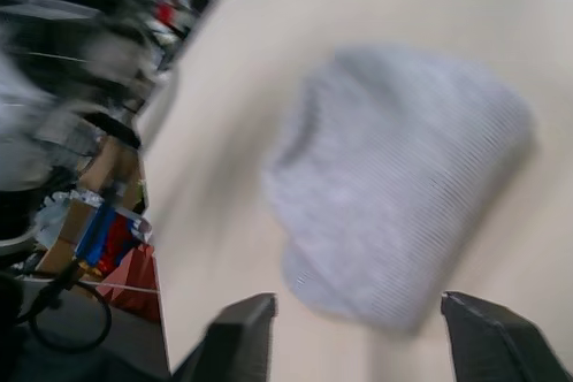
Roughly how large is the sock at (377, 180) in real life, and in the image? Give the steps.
Actual size ≈ 10.8 cm
Endpoints: (302, 302), (452, 59)
Size in pixels = √((452 − 302)² + (302 − 59)²) = 286 px
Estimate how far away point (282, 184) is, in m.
0.196
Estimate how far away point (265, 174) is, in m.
0.205
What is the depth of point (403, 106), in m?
0.161
